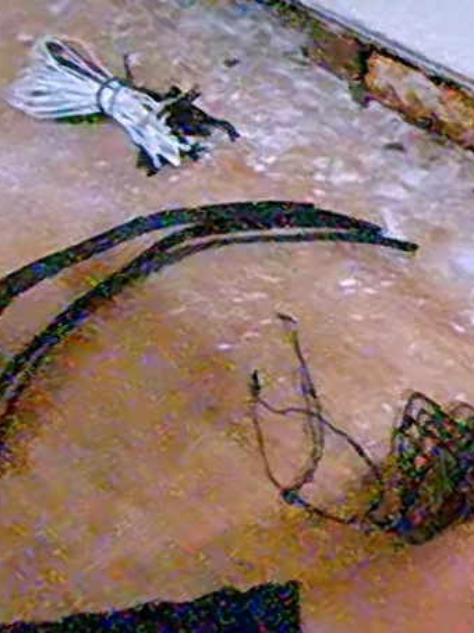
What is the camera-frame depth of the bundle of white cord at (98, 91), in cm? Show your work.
Edge pixels: (23, 68), (190, 151)
Actual size across the line of sight ≈ 12.9 cm
Size in the image = √((190 − 23)² + (151 − 68)²) = 186 px
Focal length ≈ 870 px
Depth = focal length × actual size ÷ size in the image = 870 × 12.9 ÷ 186 = 60.3 cm
